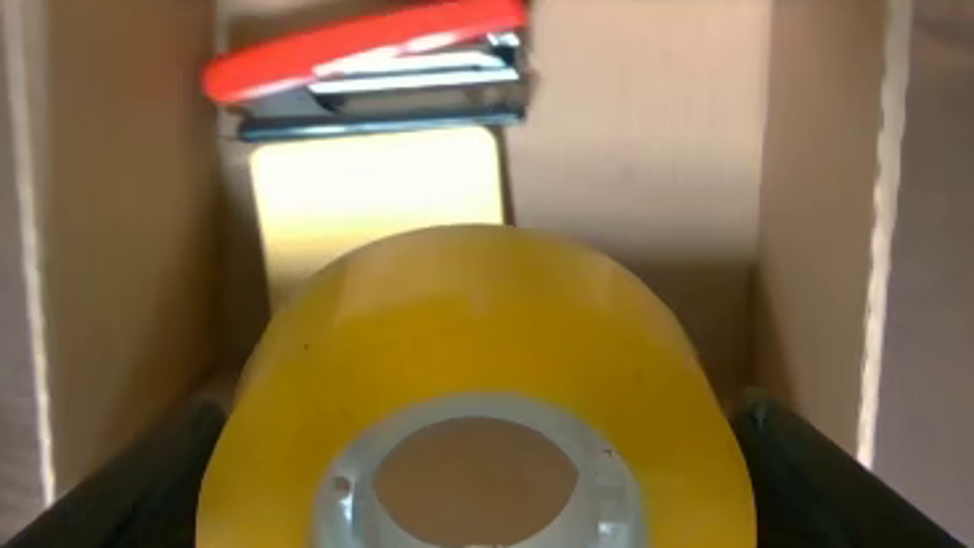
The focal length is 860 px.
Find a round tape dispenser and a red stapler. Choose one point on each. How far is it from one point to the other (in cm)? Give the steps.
Round tape dispenser: pixel (480, 472), depth ~ 7.8 cm
Red stapler: pixel (408, 70), depth ~ 26.9 cm
Gap in the image plane ~ 5.7 cm
Depth gap = 26.9 - 7.8 = 19.1 cm
Straight-line distance = sqrt(gap in the image plane**2 + depth gap**2) = sqrt(5.7**2 + 19.1**2) = 19.9 cm
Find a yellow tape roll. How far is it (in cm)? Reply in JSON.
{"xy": [467, 311], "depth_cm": 7.5}
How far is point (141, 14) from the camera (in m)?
0.24
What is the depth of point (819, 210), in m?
0.22
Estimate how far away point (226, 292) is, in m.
0.30
